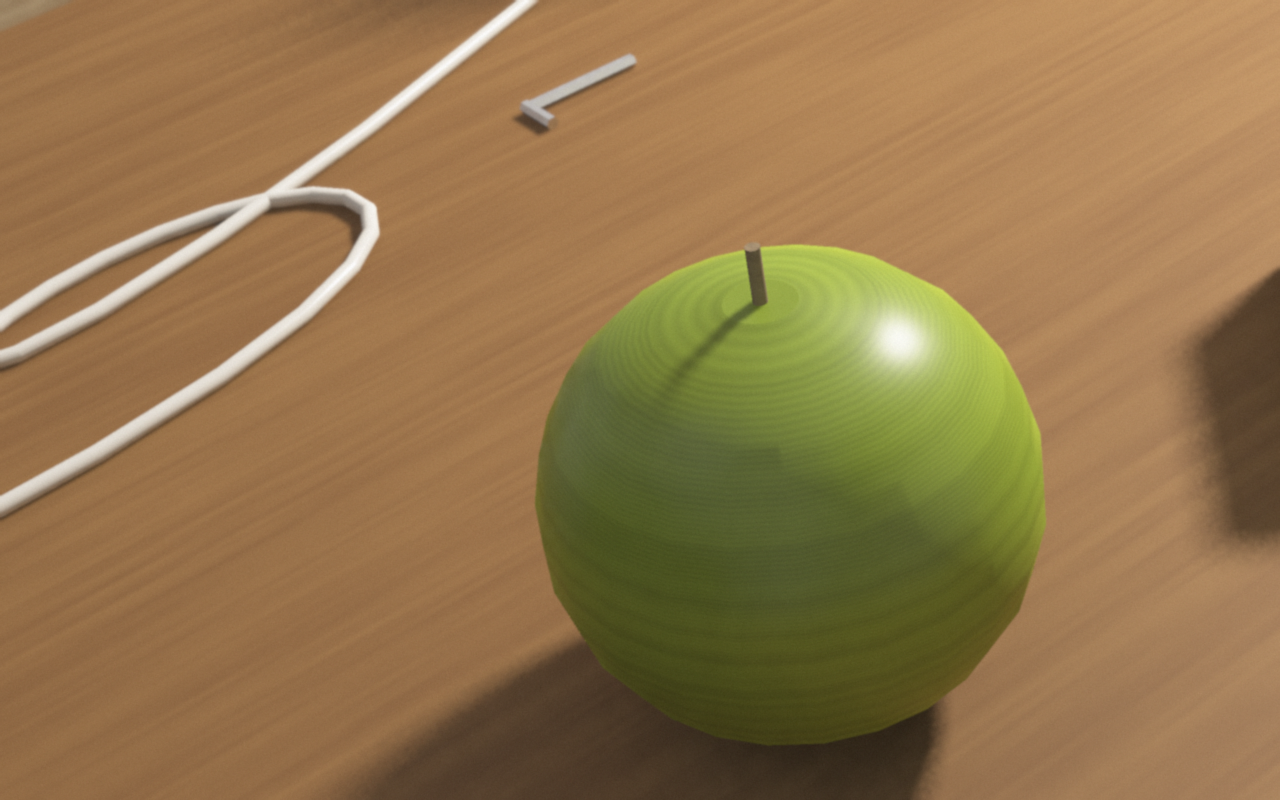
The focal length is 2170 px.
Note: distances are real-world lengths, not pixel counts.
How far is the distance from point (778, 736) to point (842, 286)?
0.072 m

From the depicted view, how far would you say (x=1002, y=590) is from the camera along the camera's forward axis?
1.107 feet

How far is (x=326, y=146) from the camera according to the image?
565 millimetres

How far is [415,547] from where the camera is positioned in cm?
42.7

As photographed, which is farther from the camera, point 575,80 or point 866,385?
point 575,80

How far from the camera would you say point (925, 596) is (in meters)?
0.326

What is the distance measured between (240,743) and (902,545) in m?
0.136

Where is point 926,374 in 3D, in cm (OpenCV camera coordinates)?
(4.4, -0.4, 32.9)

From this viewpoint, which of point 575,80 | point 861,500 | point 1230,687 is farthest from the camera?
point 575,80

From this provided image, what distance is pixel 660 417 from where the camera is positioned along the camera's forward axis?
1.078 feet

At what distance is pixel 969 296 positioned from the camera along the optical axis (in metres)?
0.466

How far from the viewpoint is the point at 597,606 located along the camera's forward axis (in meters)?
0.339

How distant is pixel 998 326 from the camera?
0.455 m

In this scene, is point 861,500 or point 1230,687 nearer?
point 861,500

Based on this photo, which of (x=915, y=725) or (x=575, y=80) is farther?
(x=575, y=80)

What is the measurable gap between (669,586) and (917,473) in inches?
1.61

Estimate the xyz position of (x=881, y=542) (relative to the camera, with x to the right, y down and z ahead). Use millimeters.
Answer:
(36, 21, 321)

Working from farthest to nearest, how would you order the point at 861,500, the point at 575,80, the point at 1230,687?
the point at 575,80 > the point at 1230,687 > the point at 861,500

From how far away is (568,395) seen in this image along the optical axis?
1.142ft

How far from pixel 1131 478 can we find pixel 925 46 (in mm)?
183

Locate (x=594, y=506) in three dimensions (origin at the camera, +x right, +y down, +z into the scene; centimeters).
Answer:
(-0.7, 1.6, 33.4)

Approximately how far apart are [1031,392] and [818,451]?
127mm

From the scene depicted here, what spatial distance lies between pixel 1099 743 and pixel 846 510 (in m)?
0.072
